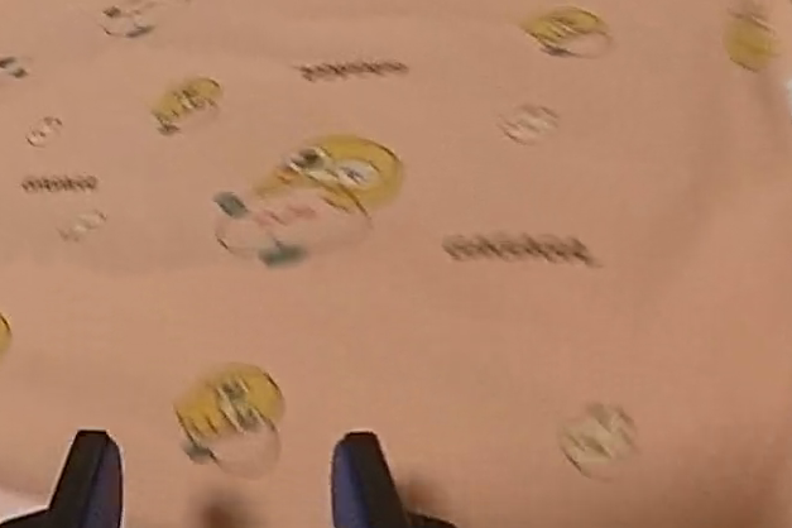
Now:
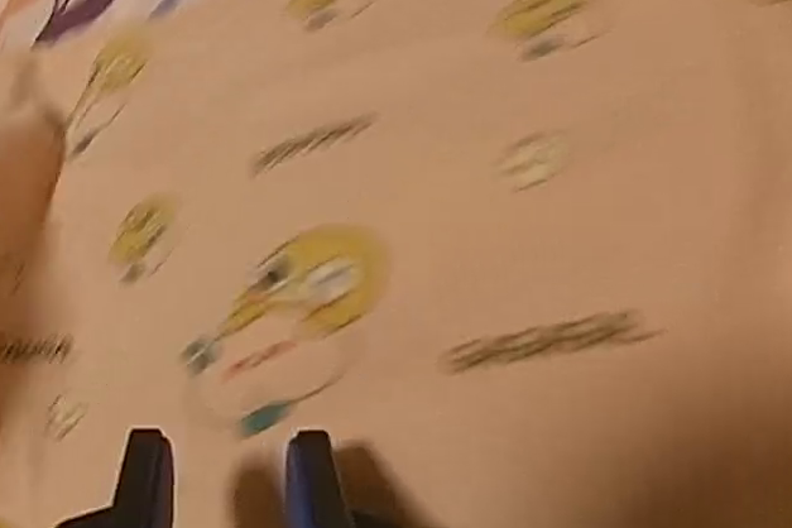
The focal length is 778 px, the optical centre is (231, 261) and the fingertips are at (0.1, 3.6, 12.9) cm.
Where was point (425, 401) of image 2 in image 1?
[420, 272]
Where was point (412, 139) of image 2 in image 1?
[439, 87]
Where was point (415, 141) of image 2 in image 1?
[441, 89]
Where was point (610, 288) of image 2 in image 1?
[573, 226]
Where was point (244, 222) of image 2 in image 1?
[283, 116]
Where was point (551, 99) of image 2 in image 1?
[555, 87]
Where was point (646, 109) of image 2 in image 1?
[626, 113]
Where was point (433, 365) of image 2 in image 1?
[431, 248]
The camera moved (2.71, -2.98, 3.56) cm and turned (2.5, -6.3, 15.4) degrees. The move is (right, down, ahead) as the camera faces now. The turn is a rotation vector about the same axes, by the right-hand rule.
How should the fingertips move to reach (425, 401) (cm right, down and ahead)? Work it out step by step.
Match in image 1: (420, 272)
Lens distortion: small
With the camera's turn undone = (420, 272) rotated by (-2.5, 6.3, -15.4) degrees = (513, 243)
Shift in y = 243 - 401 = -158 px
Pixels from centre = 243 - 261 = -18 px
Depth = (focal length * move down - pixels from centre * move ahead) / shift = (778 * (-2.98) - (-18) * 3.56) / (-158) = (-2318.44 - (-64.08)) / (-158) = -2254.36 / (-158) = 14.3 cm
Right of the camera = (x - centre x) * depth / focal length = (425 - 231) * 14.3 / 778 = 3.6 cm
Down from the camera = (y - centre y) * depth / focal length = (401 - 261) * 14.3 / 778 = 2.6 cm
From the fingertips = (right, down, depth) - fingertips = (3.6, 2.6, 14.3) - (0.1, 3.6, 12.9) = (3.5, -1.0, 1.4) cm
Is that point where the fingertips would close? no
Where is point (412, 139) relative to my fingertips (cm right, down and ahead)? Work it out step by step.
Match in image 1: (439, 87)
Lens distortion: too large to triangulate
Depth: about 17.9 cm
Right of the camera: about 4.3 cm
Down from the camera: about -2.9 cm
From the fingertips = (right, down, depth) - fingertips = (4.3, -2.9, 17.9) - (0.1, 3.6, 12.9) = (4.2, -6.5, 5.0) cm
Is that point where the fingertips would close? no
